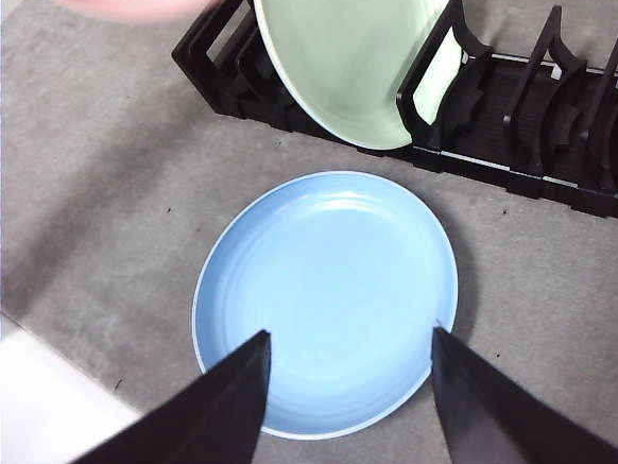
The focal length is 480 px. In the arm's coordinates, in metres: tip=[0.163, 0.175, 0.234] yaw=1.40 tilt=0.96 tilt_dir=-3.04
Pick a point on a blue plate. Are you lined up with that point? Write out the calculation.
Blue plate: pixel (323, 295)
Going straight down, the gripper lands at: (467, 446)
Gap right in the image ≈ -0.093 m
Gap up in the image ≈ 0.105 m
Image right, in the arm's axes = (cos(yaw), sin(yaw)) = (cos(1.40), sin(1.40)) = (0.170, 0.985)
Image up, in the arm's axes = (-sin(yaw), cos(yaw)) = (-0.985, 0.170)
Move = gap right × image right + gap up × image up = -0.093 × (0.170, 0.985) + 0.105 × (-0.985, 0.170) = (-0.119, -0.074) m
Goal = tip + move = (0.163, 0.175) + (-0.119, -0.074) = (0.044, 0.101) m
Distance to move = √((-0.119)² + (-0.074)²) = 0.140 m
Lined up (within 0.02 m)? 0.140 ≥ 0.02, so no
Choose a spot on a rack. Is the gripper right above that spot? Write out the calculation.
Rack: pixel (552, 116)
Going straight down, the gripper lands at: (467, 446)
Gap right in the image ≈ 0.092 m
Gap up in the image ≈ 0.223 m
Image right, in the arm's axes = (cos(yaw), sin(yaw)) = (cos(1.40), sin(1.40)) = (0.170, 0.985)
Image up, in the arm's axes = (-sin(yaw), cos(yaw)) = (-0.985, 0.170)
Move = gap right × image right + gap up × image up = 0.092 × (0.170, 0.985) + 0.223 × (-0.985, 0.170) = (-0.204, 0.129) m
Goal = tip + move = (0.163, 0.175) + (-0.204, 0.129) = (-0.041, 0.304) m
Distance to move = √((-0.204)² + 0.129²) = 0.241 m
Lined up (within 0.02 m)? 0.241 ≥ 0.02, so no
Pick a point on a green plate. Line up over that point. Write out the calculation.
Green plate: pixel (352, 51)
Going straight down, the gripper lands at: (467, 446)
Gap right in the image ≈ -0.043 m
Gap up in the image ≈ 0.269 m
Image right, in the arm's axes = (cos(yaw), sin(yaw)) = (cos(1.40), sin(1.40)) = (0.170, 0.985)
Image up, in the arm's axes = (-sin(yaw), cos(yaw)) = (-0.985, 0.170)
Move = gap right × image right + gap up × image up = -0.043 × (0.170, 0.985) + 0.269 × (-0.985, 0.170) = (-0.272, 0.003) m
Goal = tip + move = (0.163, 0.175) + (-0.272, 0.003) = (-0.109, 0.178) m
Distance to move = √((-0.272)² + 0.003²) = 0.272 m
Already lined up (within 0.02 m)? 0.272 ≥ 0.02, so no
